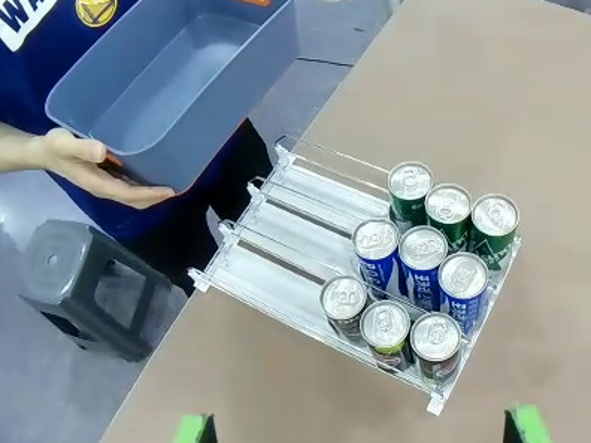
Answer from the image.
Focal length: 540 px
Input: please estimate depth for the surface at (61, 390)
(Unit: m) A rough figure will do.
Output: Roughly 1.75 meters
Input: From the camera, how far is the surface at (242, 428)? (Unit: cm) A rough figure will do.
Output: Roughly 64 centimeters
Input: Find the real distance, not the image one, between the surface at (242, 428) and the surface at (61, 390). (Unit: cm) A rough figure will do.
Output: Roughly 140 centimeters
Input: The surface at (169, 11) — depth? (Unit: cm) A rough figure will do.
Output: Roughly 66 centimeters
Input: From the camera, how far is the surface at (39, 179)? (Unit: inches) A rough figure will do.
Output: Roughly 90 inches
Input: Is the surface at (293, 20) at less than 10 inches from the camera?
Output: Nope
